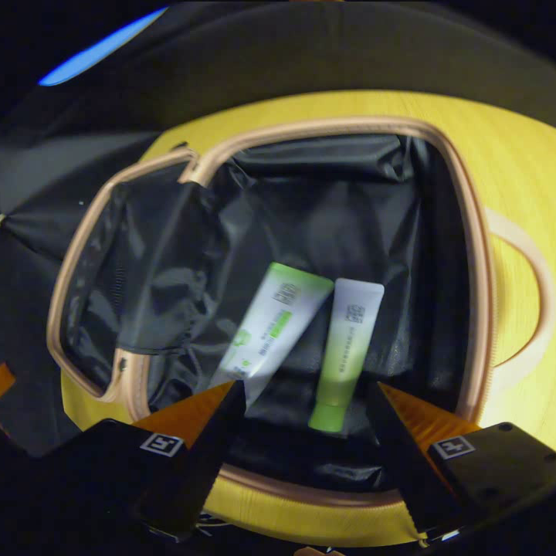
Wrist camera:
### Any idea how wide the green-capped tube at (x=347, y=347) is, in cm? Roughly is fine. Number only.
3

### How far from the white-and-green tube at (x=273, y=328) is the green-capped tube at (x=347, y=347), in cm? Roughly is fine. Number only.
5

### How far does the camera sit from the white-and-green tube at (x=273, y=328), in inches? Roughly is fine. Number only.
7

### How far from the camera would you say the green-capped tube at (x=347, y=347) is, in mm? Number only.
158

